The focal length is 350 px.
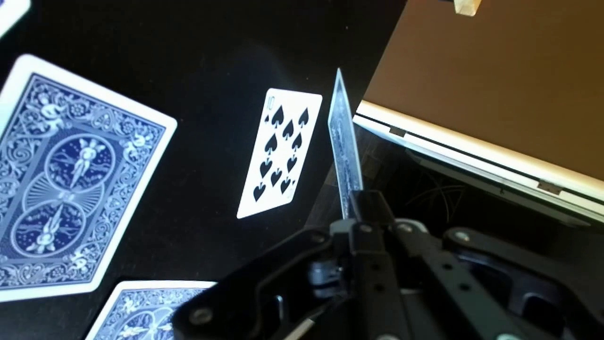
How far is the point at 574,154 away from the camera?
150.7 cm

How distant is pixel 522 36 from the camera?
1561 mm

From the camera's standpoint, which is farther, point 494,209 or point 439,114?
point 494,209

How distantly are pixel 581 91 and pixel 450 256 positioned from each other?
70.29 inches

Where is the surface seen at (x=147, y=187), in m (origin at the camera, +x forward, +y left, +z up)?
(0.168, 0.076, -0.007)

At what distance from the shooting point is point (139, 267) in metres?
0.184

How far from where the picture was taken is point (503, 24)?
63.19 inches

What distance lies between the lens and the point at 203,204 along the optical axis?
0.205 meters

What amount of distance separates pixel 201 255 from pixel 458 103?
182.6cm

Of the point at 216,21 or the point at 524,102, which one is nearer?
the point at 216,21

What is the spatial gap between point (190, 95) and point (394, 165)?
427.5cm

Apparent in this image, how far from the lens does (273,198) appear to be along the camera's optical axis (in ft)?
0.869

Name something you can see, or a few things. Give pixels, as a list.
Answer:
- held card (345, 137)

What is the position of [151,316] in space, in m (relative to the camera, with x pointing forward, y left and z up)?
(0.206, 0.091, -0.086)

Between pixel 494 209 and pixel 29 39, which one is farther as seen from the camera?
pixel 494 209

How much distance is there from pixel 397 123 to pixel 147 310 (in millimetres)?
1932

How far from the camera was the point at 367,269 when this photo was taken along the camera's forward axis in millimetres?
95

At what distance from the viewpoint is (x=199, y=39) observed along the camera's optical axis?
6.30 inches
